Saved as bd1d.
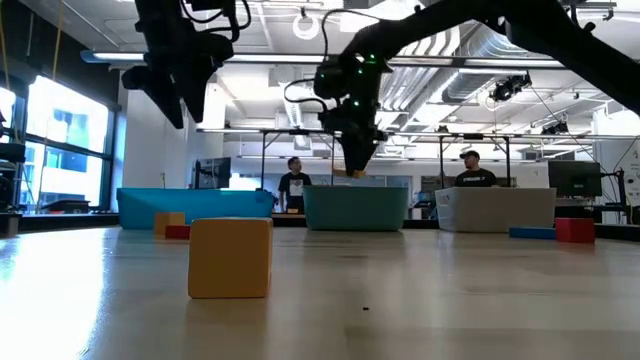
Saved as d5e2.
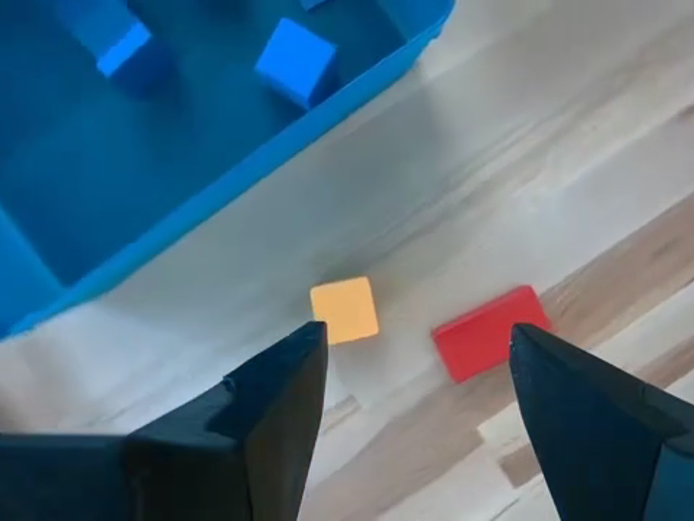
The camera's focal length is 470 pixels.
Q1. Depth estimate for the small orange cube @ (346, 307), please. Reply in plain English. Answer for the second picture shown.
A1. The range from the camera to the small orange cube @ (346, 307) is 23cm.

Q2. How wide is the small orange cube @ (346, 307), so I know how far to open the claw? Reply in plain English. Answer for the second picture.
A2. The small orange cube @ (346, 307) has a width of 3cm.

